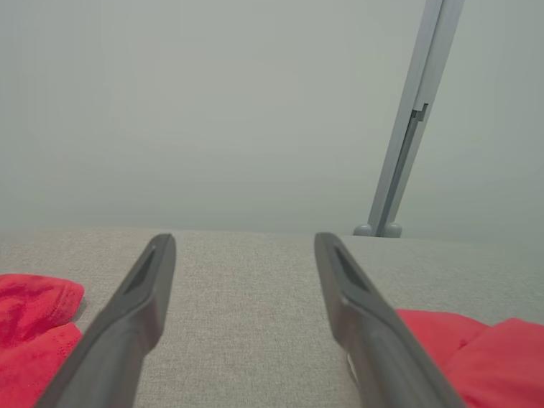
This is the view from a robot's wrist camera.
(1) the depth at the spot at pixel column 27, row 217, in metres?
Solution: approx. 0.692 metres
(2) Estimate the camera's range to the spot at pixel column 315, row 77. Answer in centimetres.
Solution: approx. 64.7 centimetres
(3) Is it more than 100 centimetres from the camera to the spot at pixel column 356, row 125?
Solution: nope
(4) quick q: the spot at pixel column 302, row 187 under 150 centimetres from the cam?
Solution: yep
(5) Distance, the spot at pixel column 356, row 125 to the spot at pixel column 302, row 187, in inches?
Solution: approx. 6.3 inches
